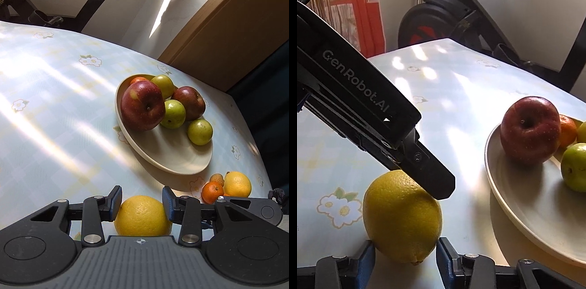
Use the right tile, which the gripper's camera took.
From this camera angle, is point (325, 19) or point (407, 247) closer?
point (407, 247)

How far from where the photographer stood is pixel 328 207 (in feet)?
0.663

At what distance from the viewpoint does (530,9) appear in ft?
3.023

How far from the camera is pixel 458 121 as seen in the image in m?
0.308

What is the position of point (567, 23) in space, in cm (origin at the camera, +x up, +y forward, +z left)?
(50.1, 84.1, -51.7)

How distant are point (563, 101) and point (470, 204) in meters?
0.274

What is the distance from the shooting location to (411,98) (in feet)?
1.143

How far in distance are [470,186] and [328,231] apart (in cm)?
13.2

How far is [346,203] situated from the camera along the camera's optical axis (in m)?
0.207

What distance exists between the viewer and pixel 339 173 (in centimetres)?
23.4

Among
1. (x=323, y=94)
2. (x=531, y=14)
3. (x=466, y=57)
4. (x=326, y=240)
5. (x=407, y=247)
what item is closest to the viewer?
(x=323, y=94)

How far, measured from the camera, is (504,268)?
89mm

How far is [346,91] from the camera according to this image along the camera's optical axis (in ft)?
0.288

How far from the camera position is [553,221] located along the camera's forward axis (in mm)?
197

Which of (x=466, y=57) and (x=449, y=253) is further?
(x=466, y=57)

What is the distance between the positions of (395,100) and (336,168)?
173 mm

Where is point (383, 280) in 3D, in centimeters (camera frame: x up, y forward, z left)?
(-9.5, 15.5, 3.9)

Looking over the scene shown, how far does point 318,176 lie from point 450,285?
0.624 feet

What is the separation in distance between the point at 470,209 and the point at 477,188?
0.025m

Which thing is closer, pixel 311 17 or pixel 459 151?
pixel 311 17

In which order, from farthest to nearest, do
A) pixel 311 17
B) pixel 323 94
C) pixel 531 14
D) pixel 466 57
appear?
1. pixel 531 14
2. pixel 466 57
3. pixel 323 94
4. pixel 311 17

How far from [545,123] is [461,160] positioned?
0.304 feet

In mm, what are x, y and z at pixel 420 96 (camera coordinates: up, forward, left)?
(68, 353, 28)
